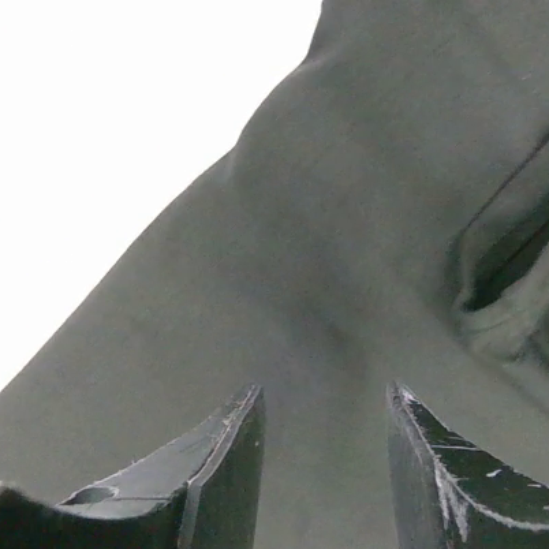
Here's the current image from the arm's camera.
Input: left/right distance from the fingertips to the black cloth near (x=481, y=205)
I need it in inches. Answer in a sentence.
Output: Centering the tool tip on the black cloth near (x=481, y=205) calls for a sideways translation of 1.8 in right.
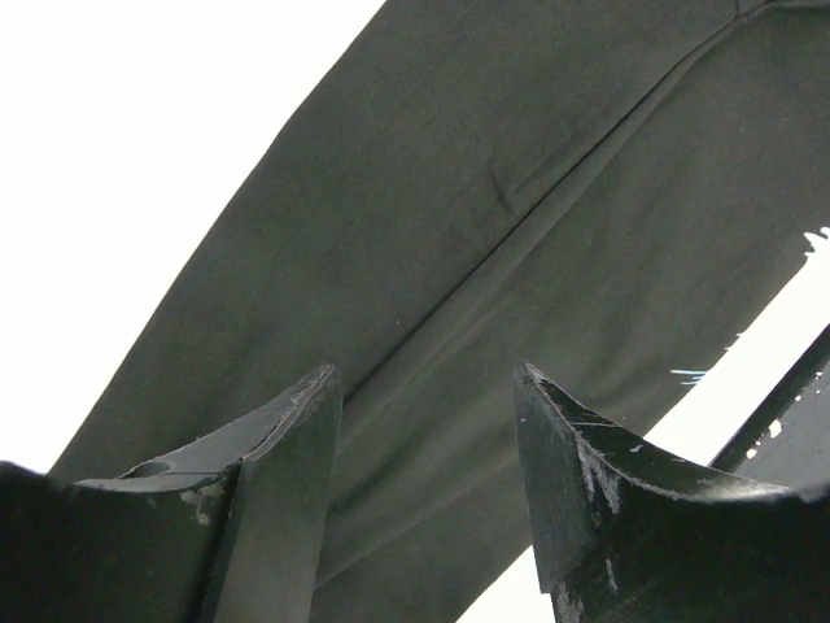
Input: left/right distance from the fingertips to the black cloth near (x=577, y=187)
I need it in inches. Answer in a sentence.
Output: Centering the tool tip on the black cloth near (x=577, y=187) calls for a sideways translation of 2.5 in right.
